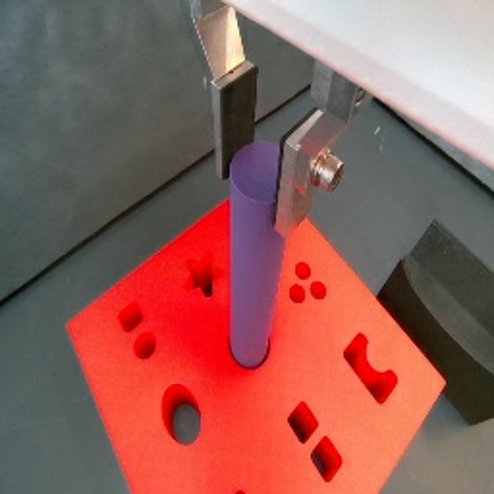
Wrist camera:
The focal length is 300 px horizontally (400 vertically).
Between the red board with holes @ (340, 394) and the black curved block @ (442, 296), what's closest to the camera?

red board with holes

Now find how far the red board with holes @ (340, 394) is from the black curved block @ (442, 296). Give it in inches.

6.8

